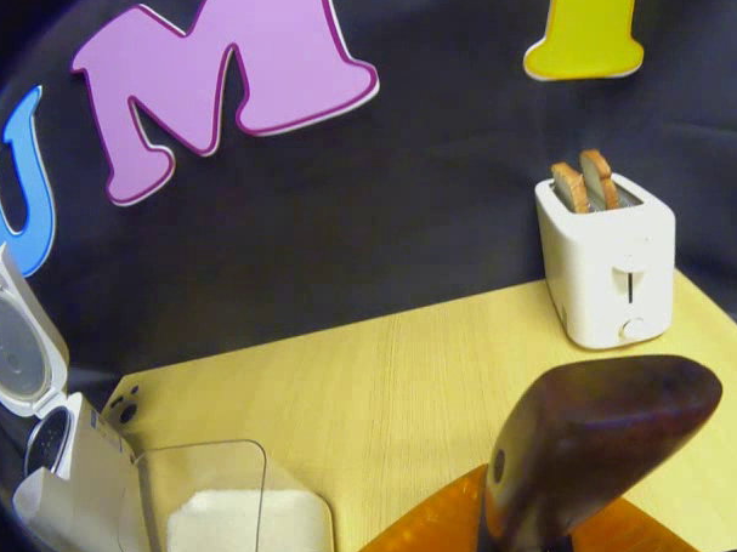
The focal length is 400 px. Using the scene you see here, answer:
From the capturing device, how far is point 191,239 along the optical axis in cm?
48.6

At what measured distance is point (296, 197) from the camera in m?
0.454

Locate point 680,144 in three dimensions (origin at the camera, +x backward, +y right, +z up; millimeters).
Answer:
(-351, 371, 207)

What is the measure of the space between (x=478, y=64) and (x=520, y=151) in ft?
0.426

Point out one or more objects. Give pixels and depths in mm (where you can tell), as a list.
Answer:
- dark wooden spoon [599, 433]: 47 mm
- rice box [228, 530]: 286 mm
- white toaster [607, 257]: 295 mm
- cooker [77, 476]
- wooden table [410, 391]: 419 mm

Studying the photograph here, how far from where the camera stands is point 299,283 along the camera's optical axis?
1.781ft

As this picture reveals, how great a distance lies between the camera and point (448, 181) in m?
0.441

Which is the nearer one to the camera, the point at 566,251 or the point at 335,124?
the point at 566,251

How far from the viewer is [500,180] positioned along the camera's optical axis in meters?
0.438

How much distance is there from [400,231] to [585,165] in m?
0.245

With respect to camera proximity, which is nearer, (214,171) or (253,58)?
(253,58)

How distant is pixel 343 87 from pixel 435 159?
144 millimetres

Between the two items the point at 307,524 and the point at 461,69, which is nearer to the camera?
the point at 307,524

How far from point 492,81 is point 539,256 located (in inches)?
11.11

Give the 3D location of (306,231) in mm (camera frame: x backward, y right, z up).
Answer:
(-487, -80, 63)

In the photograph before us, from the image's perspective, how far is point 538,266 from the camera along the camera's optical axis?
1.687ft

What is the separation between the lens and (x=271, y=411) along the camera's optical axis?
1.568ft

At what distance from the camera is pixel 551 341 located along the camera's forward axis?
40.1 centimetres
